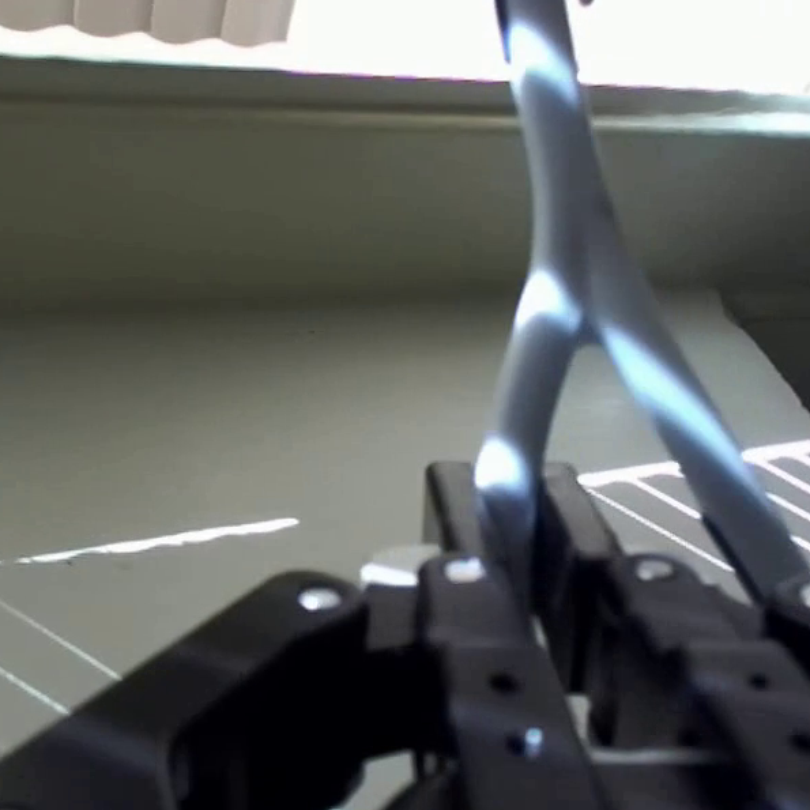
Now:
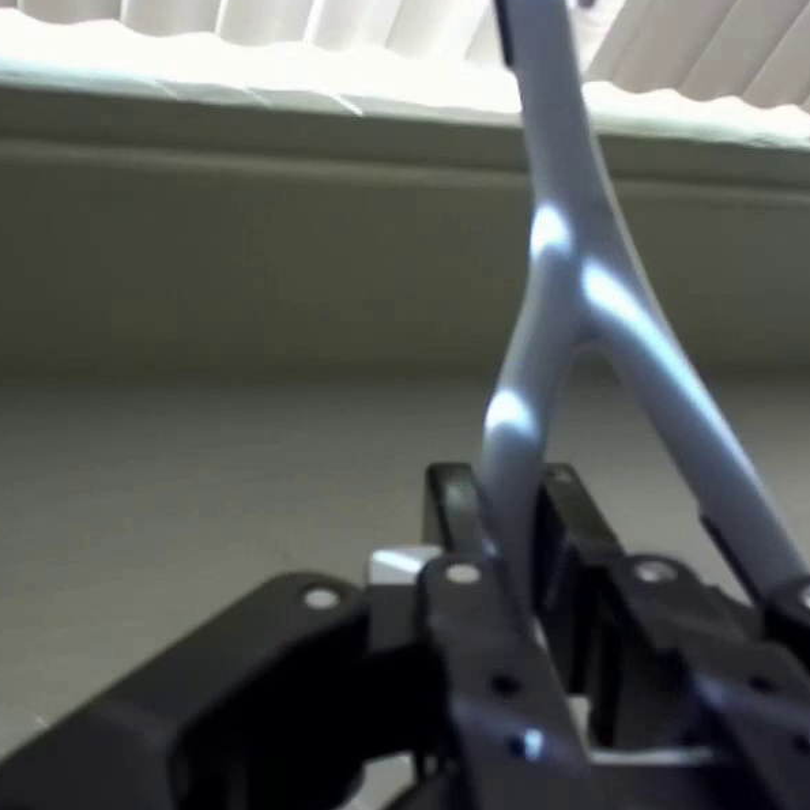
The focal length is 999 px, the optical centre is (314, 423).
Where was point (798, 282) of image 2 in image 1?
[241, 212]
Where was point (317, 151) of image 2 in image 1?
out of view
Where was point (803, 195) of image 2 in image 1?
[187, 119]
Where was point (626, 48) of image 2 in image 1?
out of view
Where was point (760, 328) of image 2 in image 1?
[230, 263]
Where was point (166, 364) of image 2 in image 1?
out of view
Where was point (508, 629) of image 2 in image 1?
on the gripper
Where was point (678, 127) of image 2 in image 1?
[4, 52]
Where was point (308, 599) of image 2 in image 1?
on the gripper
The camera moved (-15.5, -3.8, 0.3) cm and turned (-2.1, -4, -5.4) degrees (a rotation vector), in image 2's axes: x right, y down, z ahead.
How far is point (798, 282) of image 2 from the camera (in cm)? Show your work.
In image 1: (241, 212)
Lens distortion: small
Without the rotation = (241, 212) rotated by (2.1, 4, 5.4) degrees = (332, 171)
Parallax in x = 332 - 798 = -466 px
Pixels from centre = 332 - 314 = 18 px
Depth = (focal length * move right - pixels from centre * move ahead) / parallax = (999 * (-15.5) - 18 * 0.3) / (-466) = (-15484.5 - 5.4) / (-466) = -15489.9 / (-466) = 33.2 cm
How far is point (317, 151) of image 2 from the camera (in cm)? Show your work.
In image 1: out of view, so can't triangulate
Estimated depth ≈ 24.5 cm
